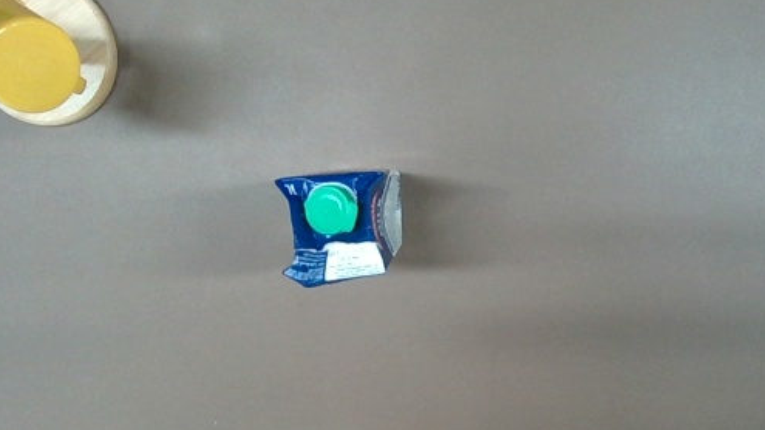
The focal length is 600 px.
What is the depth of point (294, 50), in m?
0.545
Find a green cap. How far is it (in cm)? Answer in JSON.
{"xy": [329, 206], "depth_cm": 37.4}
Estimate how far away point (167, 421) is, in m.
0.616
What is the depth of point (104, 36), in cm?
53.4
